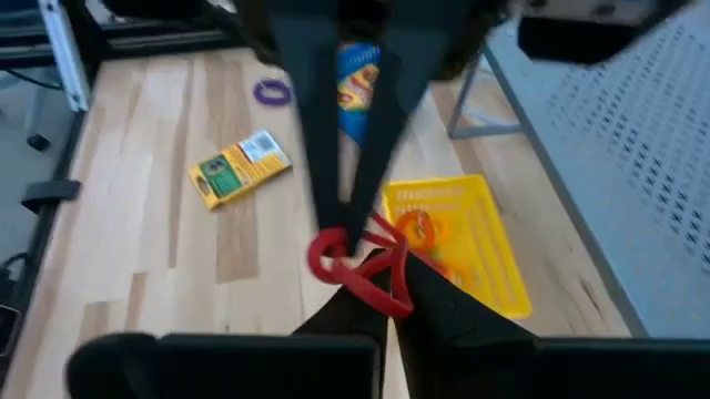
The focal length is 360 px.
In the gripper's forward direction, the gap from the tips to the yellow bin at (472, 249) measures 0.261m.
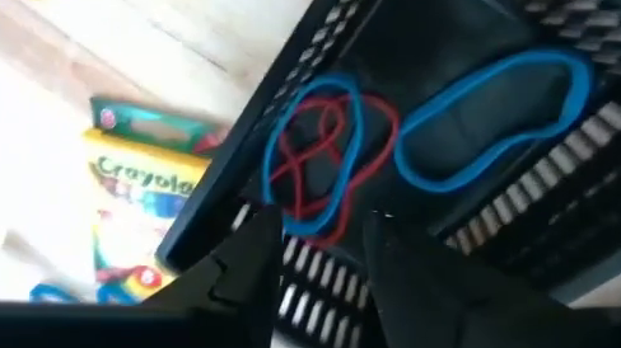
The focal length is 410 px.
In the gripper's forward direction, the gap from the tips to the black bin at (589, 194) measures 0.023m.
